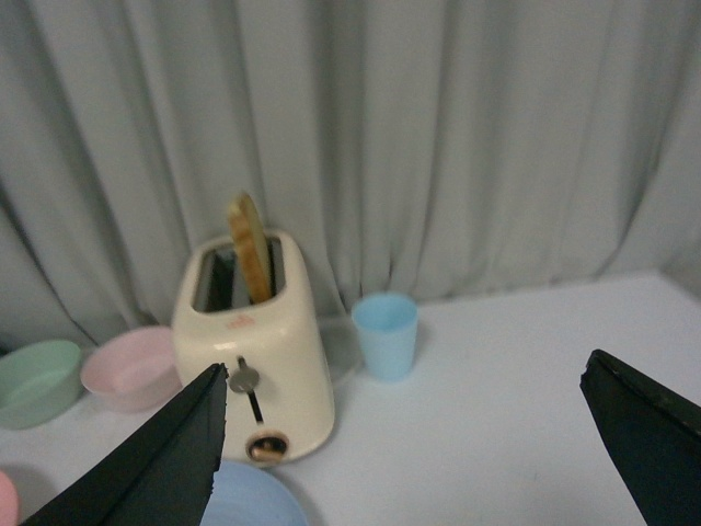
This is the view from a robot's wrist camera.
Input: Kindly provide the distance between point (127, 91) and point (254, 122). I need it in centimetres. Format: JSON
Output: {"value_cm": 12.3}
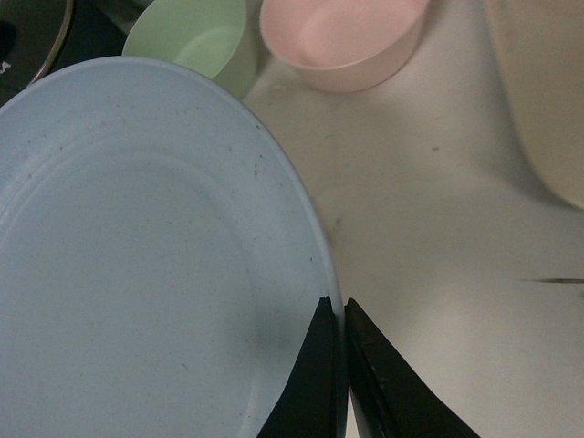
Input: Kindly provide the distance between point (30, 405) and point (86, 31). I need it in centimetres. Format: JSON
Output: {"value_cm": 26.6}
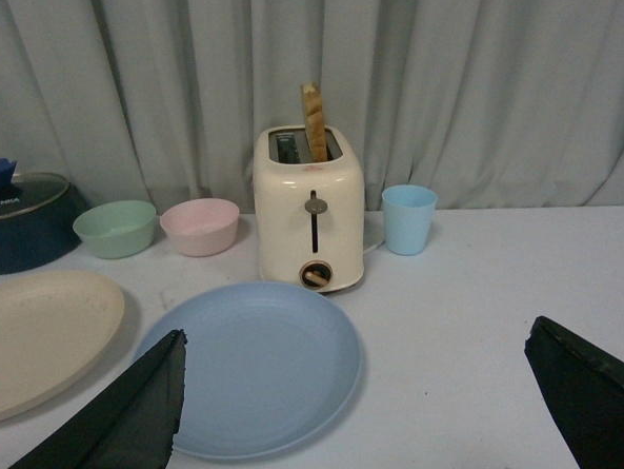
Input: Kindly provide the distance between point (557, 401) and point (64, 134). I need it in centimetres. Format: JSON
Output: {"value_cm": 69.6}
